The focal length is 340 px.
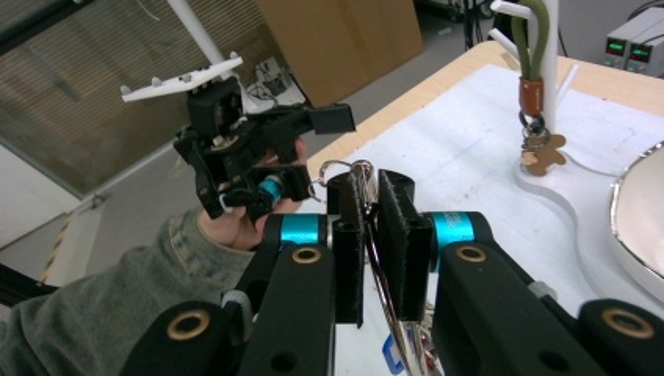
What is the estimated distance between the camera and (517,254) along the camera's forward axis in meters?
0.33

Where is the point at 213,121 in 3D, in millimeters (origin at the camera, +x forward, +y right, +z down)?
(253, -88, -49)

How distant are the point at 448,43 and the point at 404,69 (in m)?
0.30

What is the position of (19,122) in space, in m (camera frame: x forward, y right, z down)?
(2.037, -1.883, -0.388)

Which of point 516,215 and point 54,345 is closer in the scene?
point 54,345

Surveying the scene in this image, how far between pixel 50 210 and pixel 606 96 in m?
3.05

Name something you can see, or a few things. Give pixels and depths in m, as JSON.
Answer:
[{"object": "small brown charm", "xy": [544, 154], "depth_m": 0.338}]

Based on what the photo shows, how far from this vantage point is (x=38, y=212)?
92.75 inches

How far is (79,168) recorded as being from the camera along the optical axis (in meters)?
2.30

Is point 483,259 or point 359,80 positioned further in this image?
point 359,80

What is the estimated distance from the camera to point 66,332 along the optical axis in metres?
0.30

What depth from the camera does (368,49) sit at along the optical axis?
186.2cm

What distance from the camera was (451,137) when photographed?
1.566ft

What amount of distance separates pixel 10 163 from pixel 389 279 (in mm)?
2898

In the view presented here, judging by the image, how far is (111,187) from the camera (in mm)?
2441

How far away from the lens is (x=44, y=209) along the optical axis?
7.733ft

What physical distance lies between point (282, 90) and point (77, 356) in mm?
1916
